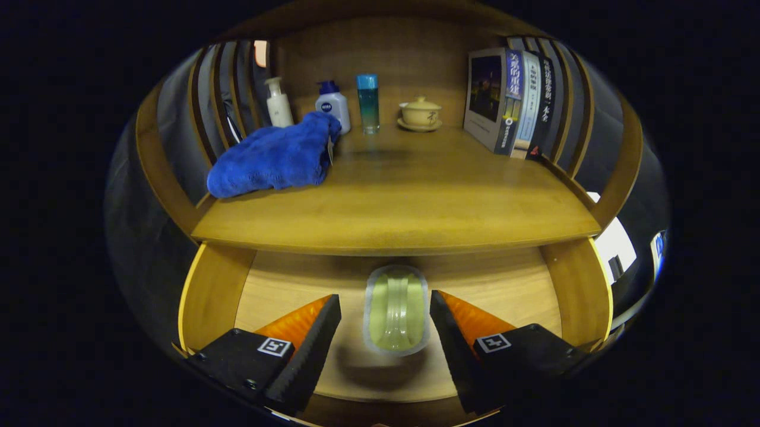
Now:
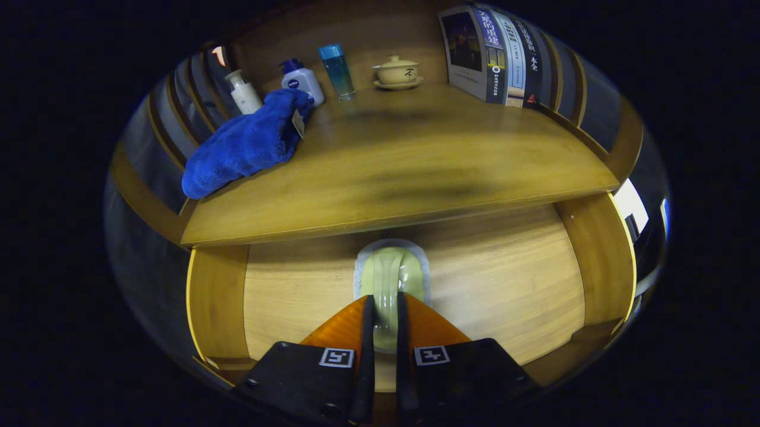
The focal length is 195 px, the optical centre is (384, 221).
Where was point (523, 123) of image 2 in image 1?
[523, 175]
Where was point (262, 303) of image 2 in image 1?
[260, 309]
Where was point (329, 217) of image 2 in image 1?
[356, 240]
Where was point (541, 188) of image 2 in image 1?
[528, 233]
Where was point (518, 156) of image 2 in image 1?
[513, 205]
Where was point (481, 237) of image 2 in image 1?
[472, 272]
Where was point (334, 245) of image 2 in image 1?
[343, 266]
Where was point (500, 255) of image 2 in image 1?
[487, 288]
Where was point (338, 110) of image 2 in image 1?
[361, 142]
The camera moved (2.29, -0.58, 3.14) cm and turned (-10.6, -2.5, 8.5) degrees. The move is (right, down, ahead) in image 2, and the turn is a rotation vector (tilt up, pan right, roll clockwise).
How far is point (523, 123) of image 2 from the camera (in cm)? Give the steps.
Same point in image 1: (523, 175)
Lens distortion: too large to triangulate
Estimated depth ≈ 17.2 cm
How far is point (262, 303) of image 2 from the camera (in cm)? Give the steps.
Same point in image 1: (260, 309)
Lens distortion: too large to triangulate
Estimated depth ≈ 21.3 cm
